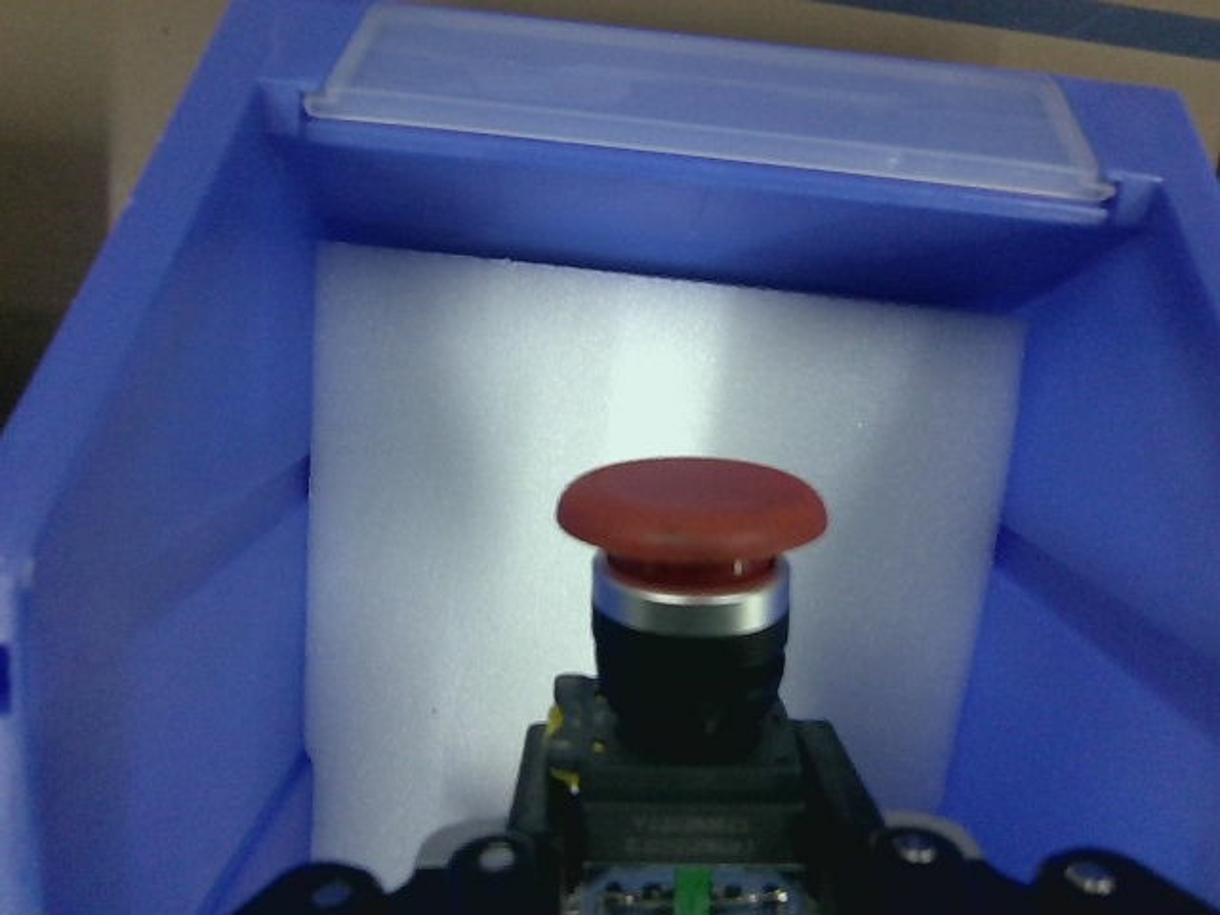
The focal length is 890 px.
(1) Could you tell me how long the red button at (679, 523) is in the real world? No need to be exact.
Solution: 4cm
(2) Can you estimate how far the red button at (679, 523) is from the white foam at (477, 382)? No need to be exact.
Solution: 10cm
